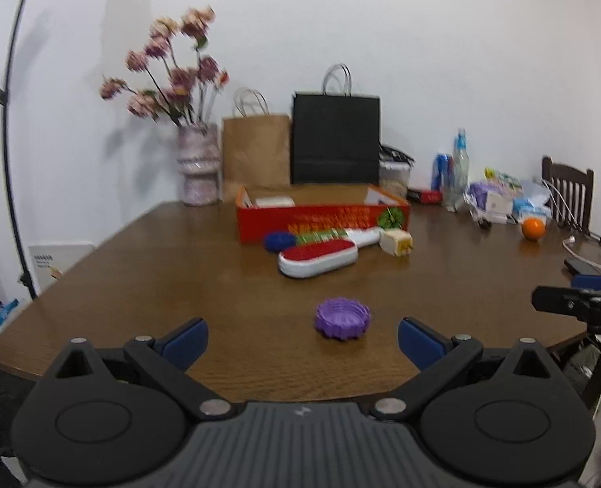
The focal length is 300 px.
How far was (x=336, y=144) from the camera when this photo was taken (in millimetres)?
830

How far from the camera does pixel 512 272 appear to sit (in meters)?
0.428

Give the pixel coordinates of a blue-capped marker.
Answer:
[306, 238]

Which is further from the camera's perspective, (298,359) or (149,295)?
(149,295)

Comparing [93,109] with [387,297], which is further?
[93,109]

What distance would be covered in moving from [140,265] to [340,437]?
48.8cm

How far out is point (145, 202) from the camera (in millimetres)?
957

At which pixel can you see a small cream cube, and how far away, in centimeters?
(396, 242), 48.7 centimeters

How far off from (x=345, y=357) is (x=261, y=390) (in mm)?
86

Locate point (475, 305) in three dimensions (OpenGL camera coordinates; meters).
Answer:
(0.231, -0.081, -0.342)

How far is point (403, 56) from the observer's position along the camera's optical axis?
0.835m

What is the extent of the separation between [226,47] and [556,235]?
1176 mm

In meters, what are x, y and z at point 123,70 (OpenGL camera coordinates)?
(-0.621, 0.607, -0.782)

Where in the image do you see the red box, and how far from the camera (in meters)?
(326,216), 0.541 meters

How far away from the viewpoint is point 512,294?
0.361 meters

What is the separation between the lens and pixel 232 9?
0.748 meters

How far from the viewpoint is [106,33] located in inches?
28.17

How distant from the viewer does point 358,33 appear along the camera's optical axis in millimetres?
804

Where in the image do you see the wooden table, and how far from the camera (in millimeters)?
(145, 260), 469 millimeters

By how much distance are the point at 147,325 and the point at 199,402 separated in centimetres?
29.2

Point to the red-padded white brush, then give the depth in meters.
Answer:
(320,260), 0.419 meters

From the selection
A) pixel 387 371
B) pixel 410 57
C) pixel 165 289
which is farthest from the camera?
pixel 410 57

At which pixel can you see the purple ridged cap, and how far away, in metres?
[342,319], 0.291 metres
